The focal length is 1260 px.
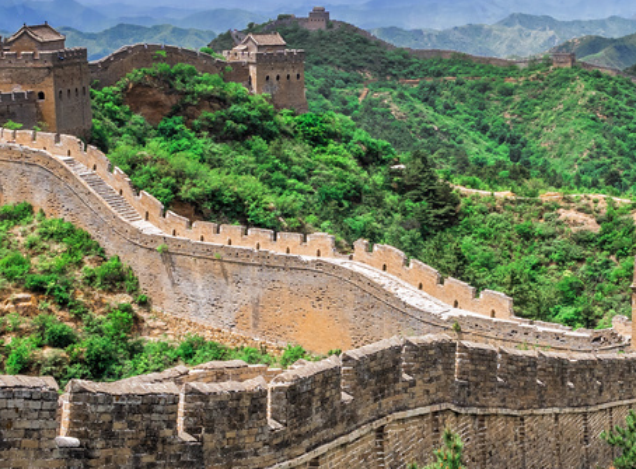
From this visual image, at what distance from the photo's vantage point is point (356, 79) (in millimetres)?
75900

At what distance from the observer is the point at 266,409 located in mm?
9256

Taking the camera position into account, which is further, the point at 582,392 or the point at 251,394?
the point at 582,392

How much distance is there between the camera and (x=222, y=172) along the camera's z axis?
111 ft

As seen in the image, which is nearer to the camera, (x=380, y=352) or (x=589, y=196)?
(x=380, y=352)

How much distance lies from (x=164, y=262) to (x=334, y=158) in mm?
13466

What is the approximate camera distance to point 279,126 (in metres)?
40.8

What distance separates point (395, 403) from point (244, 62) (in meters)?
36.1

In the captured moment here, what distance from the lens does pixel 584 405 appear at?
1449 cm

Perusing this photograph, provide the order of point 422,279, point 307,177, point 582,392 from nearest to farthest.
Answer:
point 582,392
point 422,279
point 307,177

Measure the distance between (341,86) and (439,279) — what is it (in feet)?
165

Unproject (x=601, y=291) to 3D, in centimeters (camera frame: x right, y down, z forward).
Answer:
(772, 157, 3385)

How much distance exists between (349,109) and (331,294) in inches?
1796

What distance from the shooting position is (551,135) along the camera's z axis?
2578 inches

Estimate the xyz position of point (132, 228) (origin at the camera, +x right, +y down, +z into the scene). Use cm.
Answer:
(-389, -12, 2730)

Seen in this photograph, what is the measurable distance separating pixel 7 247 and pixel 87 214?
5.96 ft

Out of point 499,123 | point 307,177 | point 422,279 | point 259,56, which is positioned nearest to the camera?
point 422,279

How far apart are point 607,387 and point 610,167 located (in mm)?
46123

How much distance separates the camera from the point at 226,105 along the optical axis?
40.5 meters

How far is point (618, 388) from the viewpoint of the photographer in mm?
15529

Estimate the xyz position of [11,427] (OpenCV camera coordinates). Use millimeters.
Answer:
(-1743, 1108, 7505)

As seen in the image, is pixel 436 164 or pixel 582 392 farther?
pixel 436 164

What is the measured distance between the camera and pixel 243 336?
2606cm
